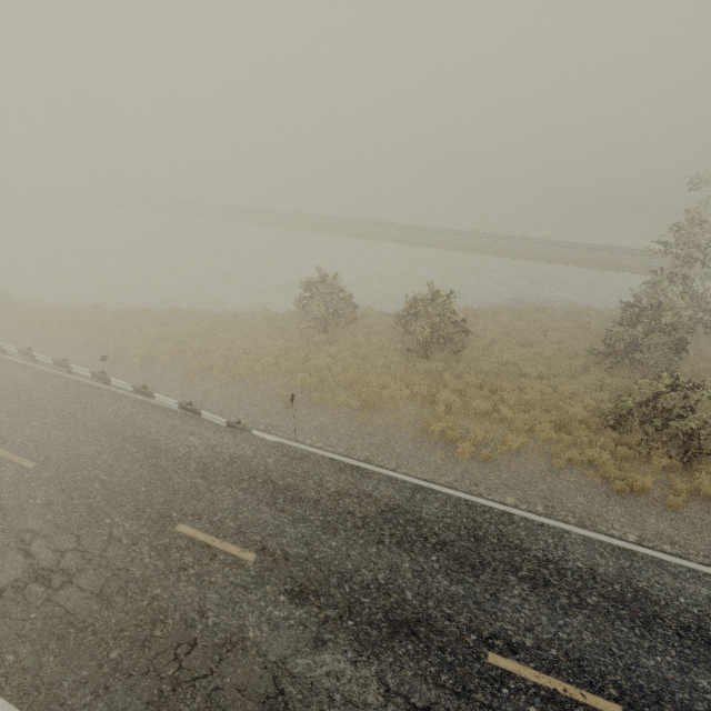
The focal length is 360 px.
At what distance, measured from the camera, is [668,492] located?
34.3 ft

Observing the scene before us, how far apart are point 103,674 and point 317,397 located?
8.59 metres

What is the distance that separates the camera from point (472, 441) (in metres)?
11.9

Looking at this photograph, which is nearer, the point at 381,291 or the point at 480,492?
the point at 480,492

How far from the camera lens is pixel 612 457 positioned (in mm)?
11625

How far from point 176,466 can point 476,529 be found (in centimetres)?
853

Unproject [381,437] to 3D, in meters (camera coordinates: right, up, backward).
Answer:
(0.89, -2.77, -12.05)

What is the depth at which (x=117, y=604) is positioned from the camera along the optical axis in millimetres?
7363

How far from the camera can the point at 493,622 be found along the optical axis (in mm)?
7254

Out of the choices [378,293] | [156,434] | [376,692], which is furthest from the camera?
[378,293]

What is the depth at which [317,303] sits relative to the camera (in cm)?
1673

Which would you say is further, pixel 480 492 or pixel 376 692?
pixel 480 492

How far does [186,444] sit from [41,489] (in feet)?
11.9

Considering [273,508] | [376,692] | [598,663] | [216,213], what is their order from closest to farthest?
[376,692] < [598,663] < [273,508] < [216,213]

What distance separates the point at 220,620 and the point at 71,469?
258 inches

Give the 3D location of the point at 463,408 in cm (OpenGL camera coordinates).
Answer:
(416, -203, -1365)

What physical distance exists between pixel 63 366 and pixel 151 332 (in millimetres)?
3868

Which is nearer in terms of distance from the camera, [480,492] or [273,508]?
[273,508]
